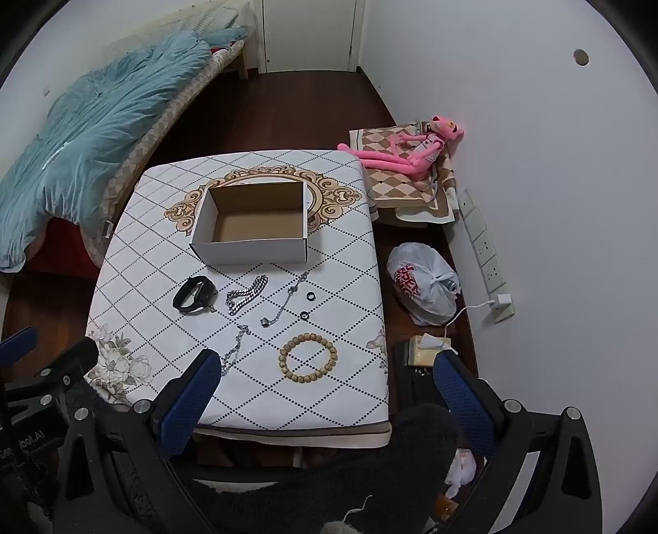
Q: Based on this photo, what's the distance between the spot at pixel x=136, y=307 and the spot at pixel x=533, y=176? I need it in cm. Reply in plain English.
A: Best guess: 90.4 cm.
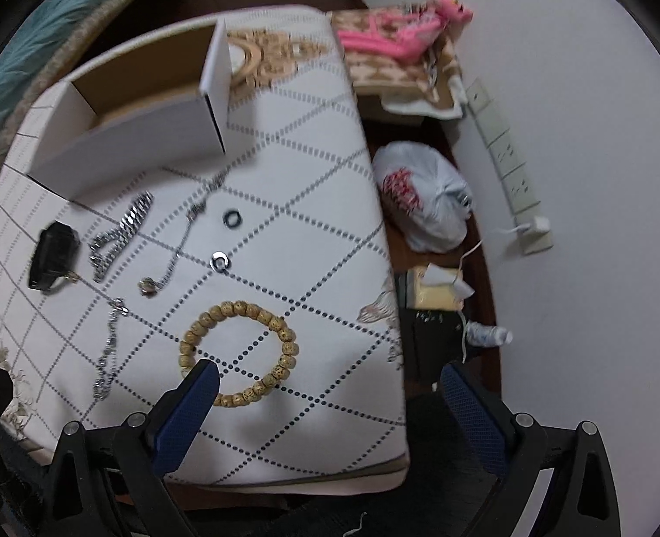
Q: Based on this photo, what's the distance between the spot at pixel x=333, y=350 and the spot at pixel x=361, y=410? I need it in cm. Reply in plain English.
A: Best guess: 4.9 cm.
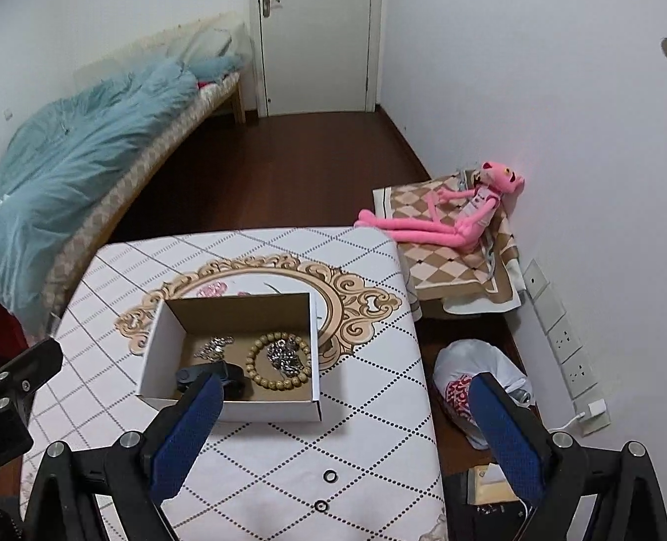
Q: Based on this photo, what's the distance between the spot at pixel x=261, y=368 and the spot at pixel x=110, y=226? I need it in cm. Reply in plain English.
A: Best guess: 70.5 cm.
